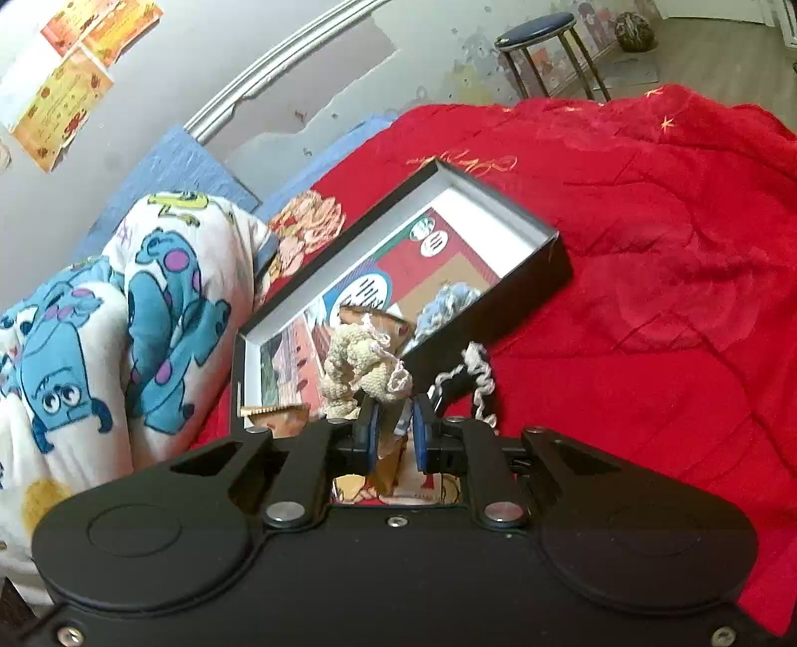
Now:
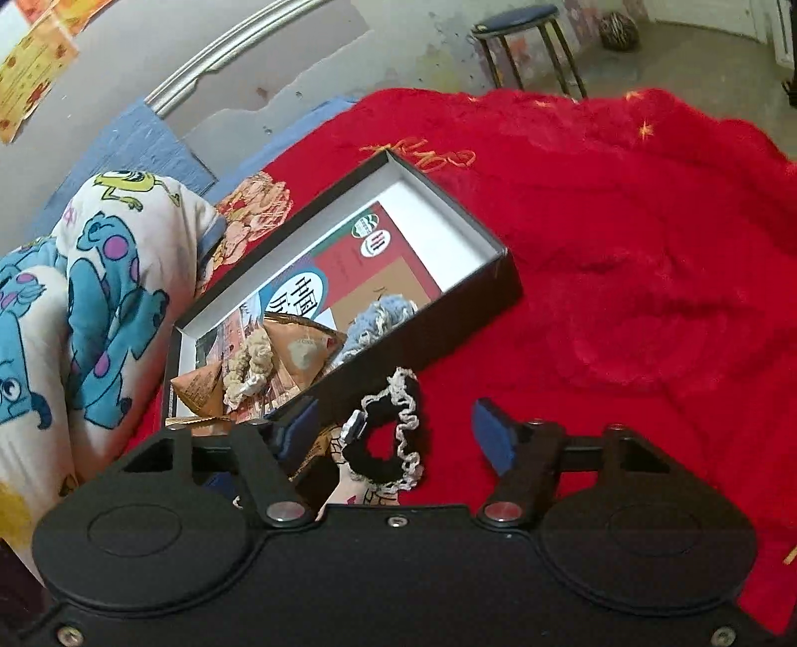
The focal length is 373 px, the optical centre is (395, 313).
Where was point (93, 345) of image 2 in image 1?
[155, 353]
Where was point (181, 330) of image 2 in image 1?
[244, 337]
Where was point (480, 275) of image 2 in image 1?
[535, 260]
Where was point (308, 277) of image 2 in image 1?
[371, 279]
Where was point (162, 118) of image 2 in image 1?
[202, 144]
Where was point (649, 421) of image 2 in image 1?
[695, 371]
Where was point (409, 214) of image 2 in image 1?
[462, 215]
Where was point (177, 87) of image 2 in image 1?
[215, 113]
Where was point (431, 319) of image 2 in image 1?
[494, 300]
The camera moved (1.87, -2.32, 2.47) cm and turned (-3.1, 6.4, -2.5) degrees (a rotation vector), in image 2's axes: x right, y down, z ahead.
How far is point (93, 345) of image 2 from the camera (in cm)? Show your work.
Same point in image 1: (155, 353)
Lens distortion: too large to triangulate
Estimated depth ≈ 34.8 cm
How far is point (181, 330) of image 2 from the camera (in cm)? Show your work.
Same point in image 1: (244, 337)
Lens distortion: too large to triangulate
Estimated depth ≈ 39.4 cm
